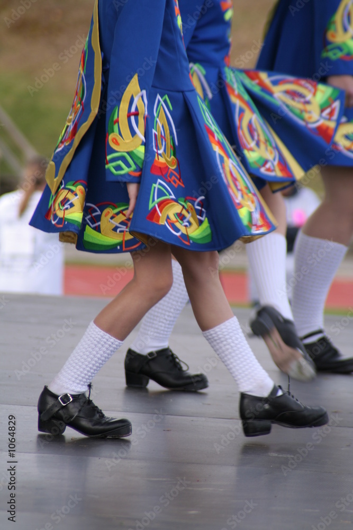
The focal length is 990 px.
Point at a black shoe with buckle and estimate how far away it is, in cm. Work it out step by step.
Location: (77, 416)
Opposite edges: (38, 405), (130, 431)
Apparent span = √((130 − 38)² + (431 − 405)²) = 96 px
Actual span ≈ 20.5 cm
Distance from the camera = focal length × actual span ÷ apparent span = 990 × 20.5 ÷ 96 = 211.4 cm
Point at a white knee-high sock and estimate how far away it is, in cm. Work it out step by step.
Location: (314, 281)
Opposite edges: (304, 342), (319, 238)
Apparent span = √((319 − 304)² + (342 − 238)²) = 105 px
Actual span ≈ 30.3 cm
Distance from the camera = focal length × actual span ÷ apparent span = 990 × 30.3 ÷ 105 = 285.7 cm
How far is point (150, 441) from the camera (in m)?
2.141
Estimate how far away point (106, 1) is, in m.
2.145
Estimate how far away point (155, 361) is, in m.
2.570
